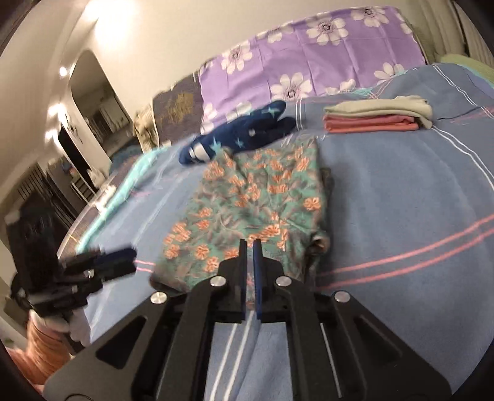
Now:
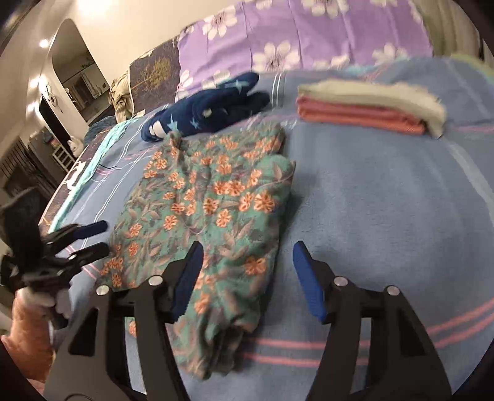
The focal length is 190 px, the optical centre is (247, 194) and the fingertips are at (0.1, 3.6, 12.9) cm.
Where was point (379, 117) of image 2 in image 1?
[386, 122]
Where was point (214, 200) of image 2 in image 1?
[276, 186]
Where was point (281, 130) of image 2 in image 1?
[315, 141]
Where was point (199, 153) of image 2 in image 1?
[249, 163]
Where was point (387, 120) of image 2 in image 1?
[392, 123]
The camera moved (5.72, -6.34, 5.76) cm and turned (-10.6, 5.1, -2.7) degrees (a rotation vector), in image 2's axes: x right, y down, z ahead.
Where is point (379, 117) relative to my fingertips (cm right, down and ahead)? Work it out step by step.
In image 1: (386, 122)
Lens distortion: too large to triangulate
Depth by eye ≈ 18.9 cm
Right of the camera ≈ 17.4 cm
Down from the camera ≈ -10.1 cm
From the fingertips = (right, down, depth) - fingertips = (17.4, -10.1, 18.9) - (0.1, 3.6, 12.9) = (17.3, -13.7, 6.0) cm
Between the fingers? no
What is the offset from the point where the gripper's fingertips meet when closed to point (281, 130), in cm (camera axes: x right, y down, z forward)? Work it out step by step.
In image 1: (315, 141)
Lens distortion: too large to triangulate
Depth by eye ≈ 26.6 cm
Right of the camera ≈ 5.1 cm
Down from the camera ≈ -9.5 cm
From the fingertips = (right, down, depth) - fingertips = (5.1, -9.5, 26.6) - (0.1, 3.6, 12.9) = (5.0, -13.1, 13.7) cm
Between the fingers? no
